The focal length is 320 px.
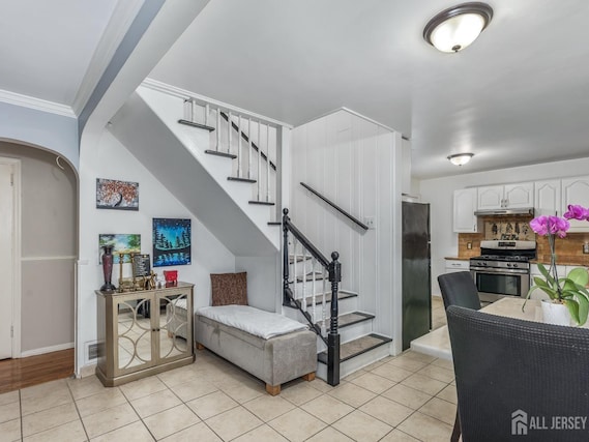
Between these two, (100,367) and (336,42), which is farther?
(100,367)

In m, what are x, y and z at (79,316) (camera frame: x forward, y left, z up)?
(2.96, 1.99, -0.88)

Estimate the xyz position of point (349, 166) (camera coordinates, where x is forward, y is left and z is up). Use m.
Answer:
(3.96, -0.67, 0.67)

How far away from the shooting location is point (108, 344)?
9.05 ft

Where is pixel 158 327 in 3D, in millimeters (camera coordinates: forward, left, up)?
(3019, 1273, -1002)

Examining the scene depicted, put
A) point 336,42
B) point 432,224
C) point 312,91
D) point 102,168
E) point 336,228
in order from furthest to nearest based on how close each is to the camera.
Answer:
point 432,224 → point 336,228 → point 102,168 → point 312,91 → point 336,42

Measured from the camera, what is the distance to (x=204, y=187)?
3070 mm

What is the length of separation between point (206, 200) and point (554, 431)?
297 centimetres

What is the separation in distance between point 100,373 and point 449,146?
471cm

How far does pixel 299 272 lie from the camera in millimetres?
3782

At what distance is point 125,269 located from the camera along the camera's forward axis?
3274 mm

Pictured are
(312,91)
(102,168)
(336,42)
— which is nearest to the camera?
(336,42)

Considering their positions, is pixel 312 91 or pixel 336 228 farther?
pixel 336 228

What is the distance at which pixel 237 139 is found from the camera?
364cm

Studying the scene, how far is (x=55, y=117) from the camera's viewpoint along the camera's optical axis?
9.22 feet

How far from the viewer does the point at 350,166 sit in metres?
3.95

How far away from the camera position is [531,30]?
1841 mm

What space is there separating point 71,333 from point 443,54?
4.54 meters

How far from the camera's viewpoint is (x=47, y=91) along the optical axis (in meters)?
2.54

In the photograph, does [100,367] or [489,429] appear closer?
[489,429]

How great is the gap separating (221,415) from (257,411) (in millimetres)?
262

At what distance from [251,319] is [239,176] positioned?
1.35m

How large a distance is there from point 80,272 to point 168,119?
5.52 feet
